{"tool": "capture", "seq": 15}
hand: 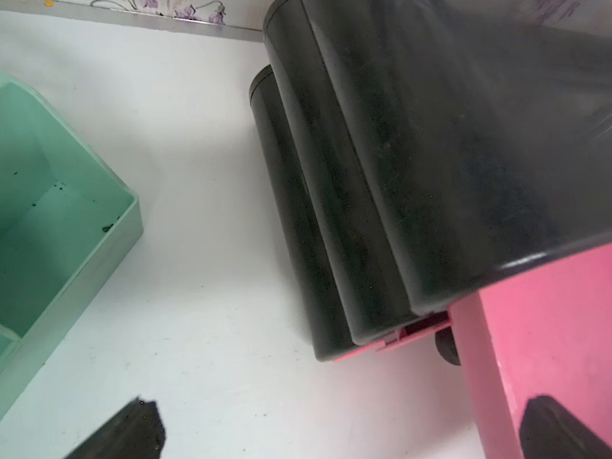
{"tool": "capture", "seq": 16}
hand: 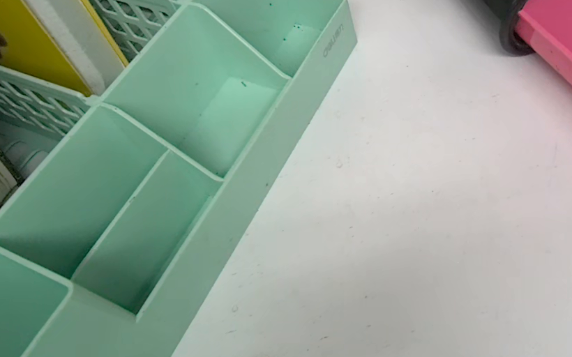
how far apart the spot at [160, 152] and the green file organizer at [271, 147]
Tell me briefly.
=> ~65 mm
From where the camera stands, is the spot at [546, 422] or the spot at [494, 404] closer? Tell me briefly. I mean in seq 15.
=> The spot at [546, 422], I think.
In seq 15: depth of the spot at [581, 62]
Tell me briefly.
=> Roughly 155 mm.
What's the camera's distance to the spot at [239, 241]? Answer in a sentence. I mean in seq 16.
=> It's 325 mm away.
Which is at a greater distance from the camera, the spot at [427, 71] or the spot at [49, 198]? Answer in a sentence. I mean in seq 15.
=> That would be the spot at [49, 198].
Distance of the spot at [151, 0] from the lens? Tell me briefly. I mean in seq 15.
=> About 349 mm from the camera.
